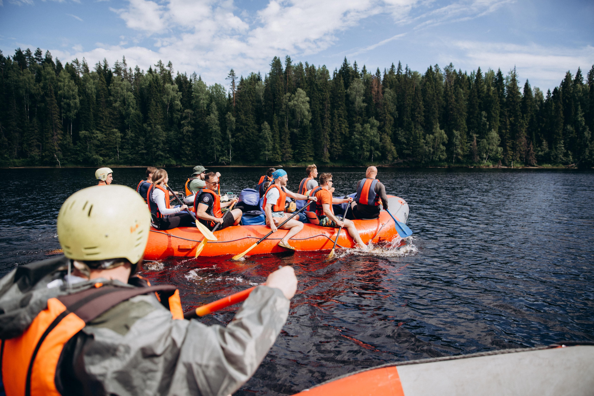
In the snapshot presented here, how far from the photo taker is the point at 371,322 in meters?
4.73

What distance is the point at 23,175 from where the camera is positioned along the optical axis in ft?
101

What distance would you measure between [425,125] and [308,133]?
70.0ft

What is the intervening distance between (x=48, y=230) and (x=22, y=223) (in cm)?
181

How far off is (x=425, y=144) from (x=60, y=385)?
56137 millimetres

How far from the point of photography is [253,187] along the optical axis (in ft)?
74.0

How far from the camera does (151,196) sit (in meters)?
7.29

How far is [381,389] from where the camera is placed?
225 cm

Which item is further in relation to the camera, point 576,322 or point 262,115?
point 262,115

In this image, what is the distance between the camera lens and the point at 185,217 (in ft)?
26.1

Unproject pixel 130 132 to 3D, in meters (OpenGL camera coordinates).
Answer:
(-26.50, 10.44, -51.53)

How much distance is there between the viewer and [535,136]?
56.3 m

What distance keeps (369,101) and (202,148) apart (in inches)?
1218

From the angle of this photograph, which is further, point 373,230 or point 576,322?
point 373,230

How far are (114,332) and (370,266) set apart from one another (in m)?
6.56

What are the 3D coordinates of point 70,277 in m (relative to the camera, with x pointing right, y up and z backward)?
(-0.86, -0.30, -1.23)

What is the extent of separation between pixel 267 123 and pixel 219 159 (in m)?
9.87

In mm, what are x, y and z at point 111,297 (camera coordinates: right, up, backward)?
(-629, -337, -1099)

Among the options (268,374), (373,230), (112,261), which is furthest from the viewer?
(373,230)

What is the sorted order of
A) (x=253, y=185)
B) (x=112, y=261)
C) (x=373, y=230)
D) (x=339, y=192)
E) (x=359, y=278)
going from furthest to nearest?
(x=253, y=185)
(x=339, y=192)
(x=373, y=230)
(x=359, y=278)
(x=112, y=261)

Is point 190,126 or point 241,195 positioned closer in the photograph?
point 241,195

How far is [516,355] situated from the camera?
2387 mm

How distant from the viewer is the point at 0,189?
20453mm
